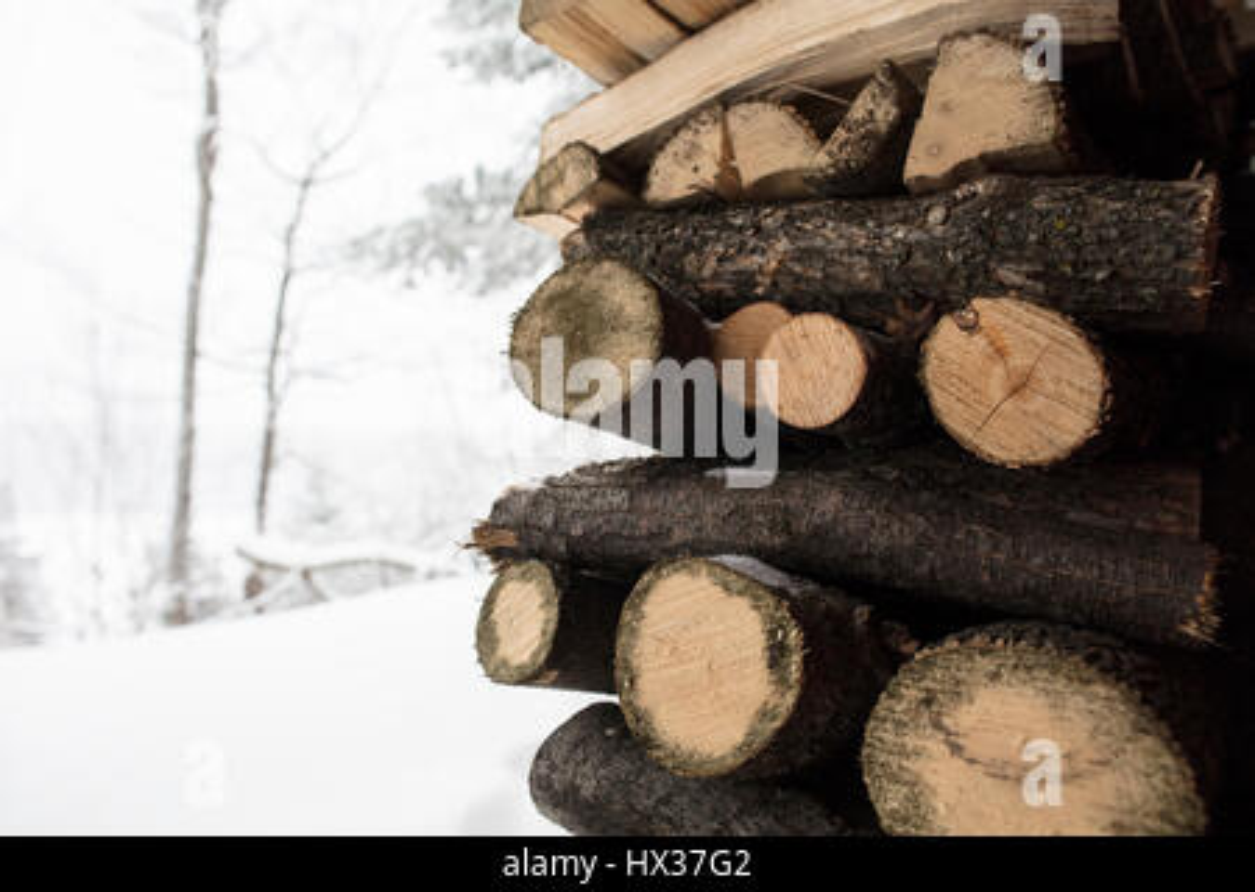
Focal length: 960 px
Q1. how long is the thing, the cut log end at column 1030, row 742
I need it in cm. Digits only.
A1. 15.3

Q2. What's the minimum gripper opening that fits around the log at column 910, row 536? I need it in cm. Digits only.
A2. 8.5

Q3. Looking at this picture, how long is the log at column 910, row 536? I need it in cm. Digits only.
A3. 43.9

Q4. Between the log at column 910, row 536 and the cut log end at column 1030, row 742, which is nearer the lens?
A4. cut log end

